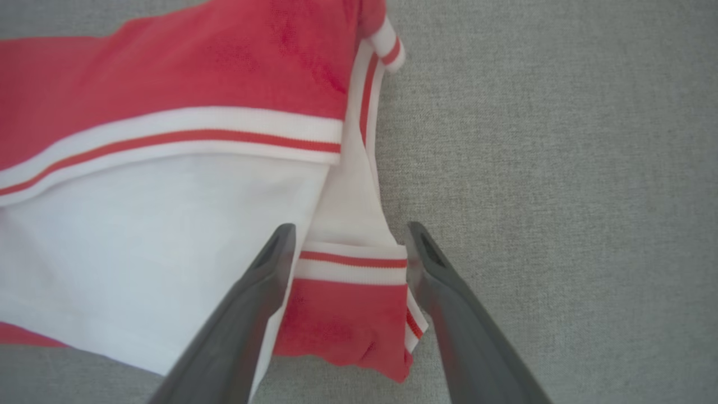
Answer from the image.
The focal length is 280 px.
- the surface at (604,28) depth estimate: 14.0 cm
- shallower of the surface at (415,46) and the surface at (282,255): the surface at (282,255)
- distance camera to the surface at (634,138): 13.4 cm
